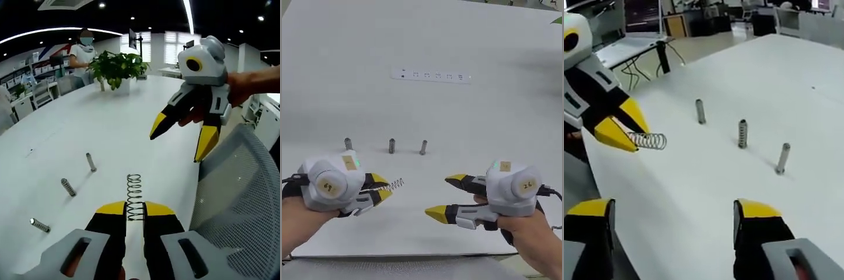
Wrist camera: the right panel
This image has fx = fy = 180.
(1) Looking at this photo, what's the depth of the surface at (762, 209)?
(A) 14.7 cm (B) 9.6 cm (C) 6.3 cm
Solution: (B)
(2) How far away does the loose spring at (647, 139) sit from the point where this was shot?
(A) 7.8 cm (B) 18.4 cm (C) 12.0 cm (D) 28.2 cm
Solution: (B)
(3) Can you tell how far the surface at (668, 271) is from the camera?
(A) 38.5 cm (B) 18.7 cm
Solution: (B)
(4) What distance separates the surface at (653, 29) from the camera?
(A) 24.0 cm (B) 52.3 cm (C) 35.4 cm (D) 16.2 cm
Solution: (B)
(5) How far is the surface at (653, 231) from where the picture was taken?
(A) 198.1 cm (B) 47.6 cm (C) 23.3 cm (D) 97.1 cm
Solution: (C)
(6) Estimate how far the loose spring at (647, 139) lies from the surface at (668, 271) in the physical scene.
(A) 10.4 cm (B) 3.9 cm (C) 17.0 cm (D) 6.3 cm
Solution: (C)
